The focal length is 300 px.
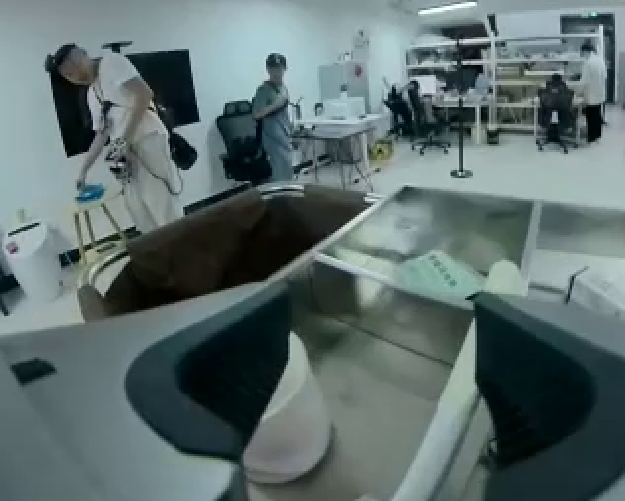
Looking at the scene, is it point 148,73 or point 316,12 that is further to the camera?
point 316,12

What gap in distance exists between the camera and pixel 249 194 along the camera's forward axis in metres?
0.615

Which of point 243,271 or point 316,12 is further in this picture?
point 316,12

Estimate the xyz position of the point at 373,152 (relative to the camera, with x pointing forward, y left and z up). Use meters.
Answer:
(3.943, -0.842, 1.349)

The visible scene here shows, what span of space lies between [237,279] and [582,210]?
630mm

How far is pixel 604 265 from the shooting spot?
283 millimetres

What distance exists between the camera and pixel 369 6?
3634 mm

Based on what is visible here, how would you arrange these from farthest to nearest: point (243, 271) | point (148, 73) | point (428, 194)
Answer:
point (148, 73)
point (243, 271)
point (428, 194)

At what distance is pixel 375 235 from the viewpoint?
1.362 ft

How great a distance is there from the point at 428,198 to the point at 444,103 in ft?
14.292

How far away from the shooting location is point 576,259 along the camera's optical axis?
312 mm

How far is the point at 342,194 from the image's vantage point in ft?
1.795

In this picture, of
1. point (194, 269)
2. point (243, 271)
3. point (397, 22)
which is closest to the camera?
point (194, 269)

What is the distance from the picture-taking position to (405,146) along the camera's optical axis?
4.365 m

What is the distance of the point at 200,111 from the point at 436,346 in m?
3.419

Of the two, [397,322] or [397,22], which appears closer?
[397,322]

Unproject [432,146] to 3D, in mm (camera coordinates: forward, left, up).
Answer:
(4113, -1852, 1541)

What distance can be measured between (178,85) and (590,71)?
501.5cm

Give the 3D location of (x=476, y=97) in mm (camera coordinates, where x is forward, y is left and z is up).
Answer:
(3717, -2561, 2298)

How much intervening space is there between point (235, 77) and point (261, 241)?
3.183 m

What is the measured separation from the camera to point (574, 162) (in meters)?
2.572

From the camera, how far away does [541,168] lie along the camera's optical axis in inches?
105.86

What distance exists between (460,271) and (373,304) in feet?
0.403
